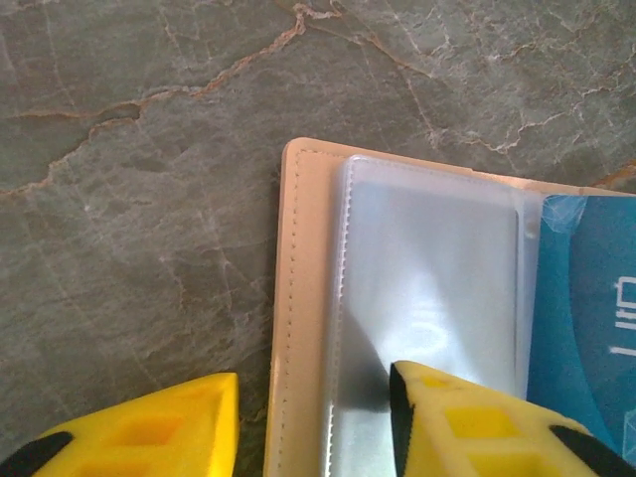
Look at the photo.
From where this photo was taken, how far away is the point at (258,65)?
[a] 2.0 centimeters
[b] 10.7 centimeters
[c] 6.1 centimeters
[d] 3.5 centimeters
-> b
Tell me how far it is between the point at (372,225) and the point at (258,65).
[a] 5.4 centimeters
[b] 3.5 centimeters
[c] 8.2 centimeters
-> a
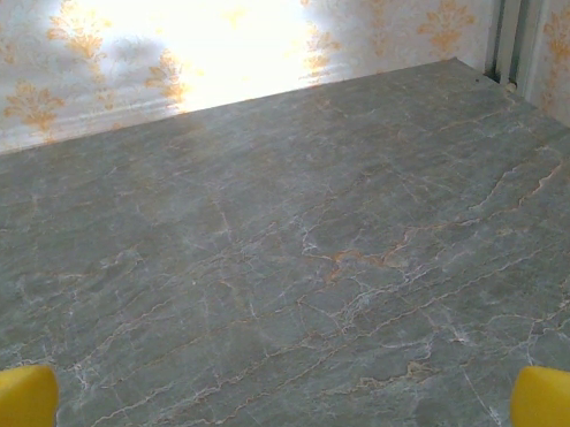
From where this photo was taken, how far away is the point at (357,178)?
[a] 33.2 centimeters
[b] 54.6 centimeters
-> a
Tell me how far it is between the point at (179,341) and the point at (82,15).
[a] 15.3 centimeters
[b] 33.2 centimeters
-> b
